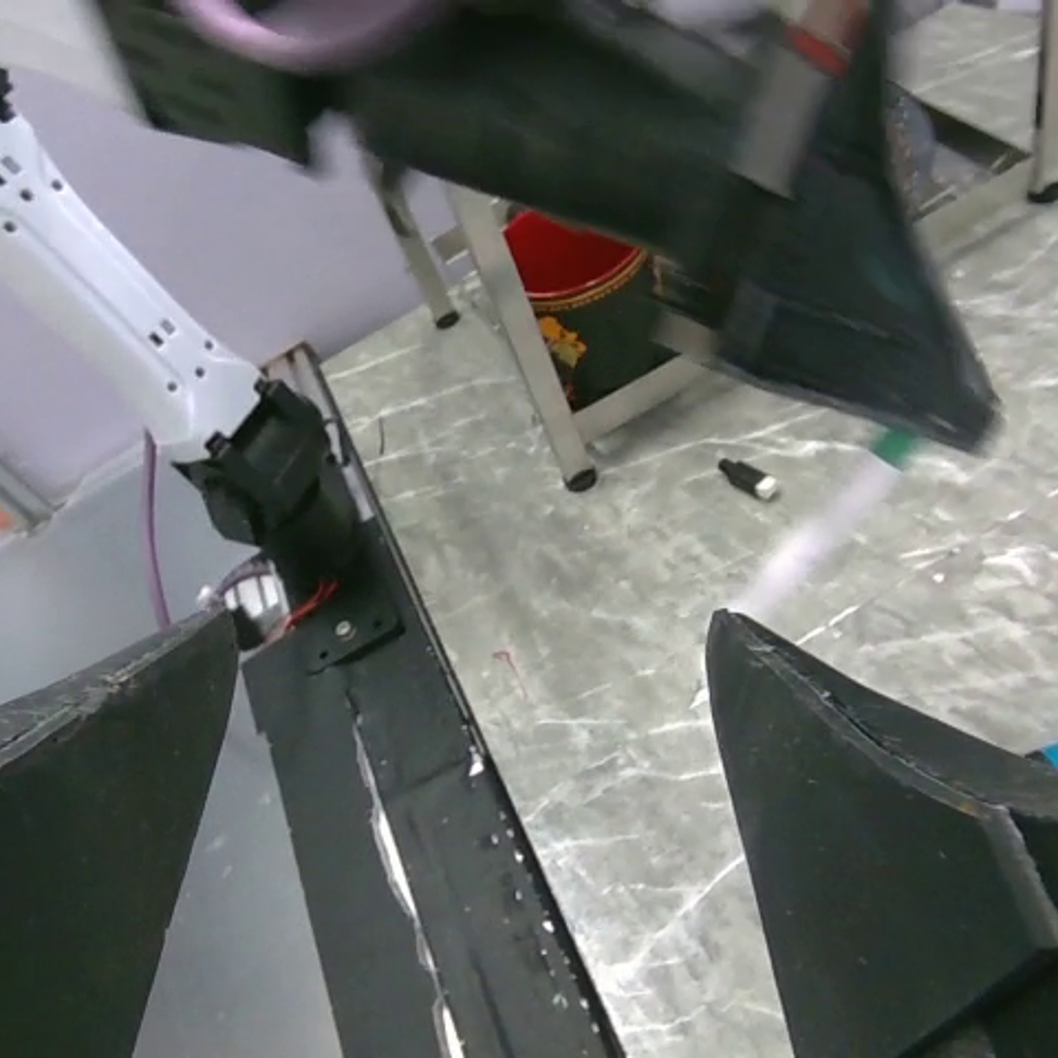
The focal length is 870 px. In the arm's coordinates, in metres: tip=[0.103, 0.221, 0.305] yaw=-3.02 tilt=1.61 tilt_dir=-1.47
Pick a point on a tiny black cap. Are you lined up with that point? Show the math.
Tiny black cap: at (739, 472)
Going straight down, the gripper lands at: (763, 1023)
Gap right in the picture ≈ 0.046 m, after correcting for the viewing angle (in raw pixels, the point is left of the landing spot)
Gap up in the picture ≈ 0.300 m
Picture right, in the arm's axes = (cos(yaw), sin(yaw)) = (cos(-3.02), sin(-3.02)) = (-0.993, -0.121)
Picture up, in the arm's axes = (-sin(yaw), cos(yaw)) = (0.121, -0.993)
Move = gap right × picture right + gap up × picture up = 0.046 × (-0.993, -0.121) + 0.300 × (0.121, -0.993) = (-0.009, -0.303) m
New position = tip + move = (0.103, 0.221) + (-0.009, -0.303) = (0.094, -0.082) m
Length of the move = √((-0.009)² + (-0.303)²) = 0.303 m
Lined up (within 0.02 m)? 0.303 ≥ 0.02, so no
